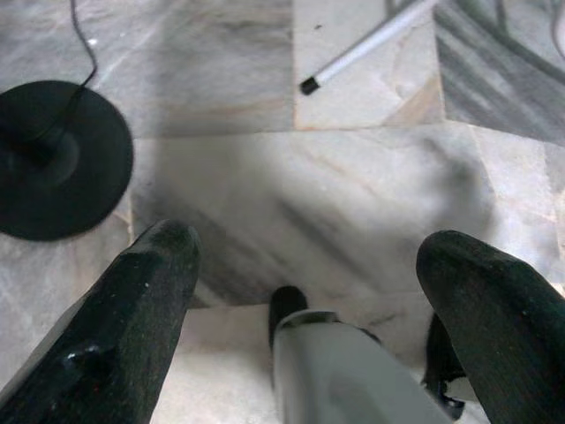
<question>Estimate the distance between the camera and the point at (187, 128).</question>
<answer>67.4 centimeters</answer>
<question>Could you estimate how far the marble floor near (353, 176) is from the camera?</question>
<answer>67.7 centimeters</answer>
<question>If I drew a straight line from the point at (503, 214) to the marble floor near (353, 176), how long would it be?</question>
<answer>29.8 centimeters</answer>
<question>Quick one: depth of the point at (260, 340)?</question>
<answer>62.2 centimeters</answer>
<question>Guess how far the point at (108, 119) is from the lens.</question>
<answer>66.1 centimeters</answer>
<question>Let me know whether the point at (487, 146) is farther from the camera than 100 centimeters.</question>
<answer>no</answer>
